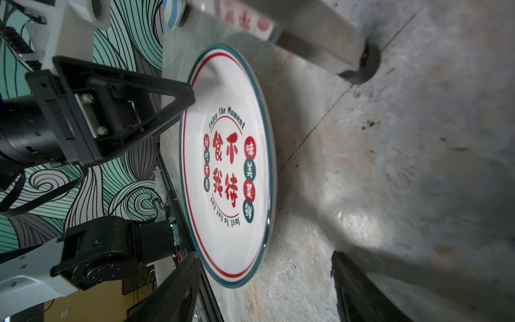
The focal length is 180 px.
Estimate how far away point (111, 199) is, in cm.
55.4
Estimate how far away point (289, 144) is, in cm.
11.8
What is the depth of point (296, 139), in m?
0.113
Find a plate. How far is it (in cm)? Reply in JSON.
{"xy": [228, 149], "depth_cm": 17.7}
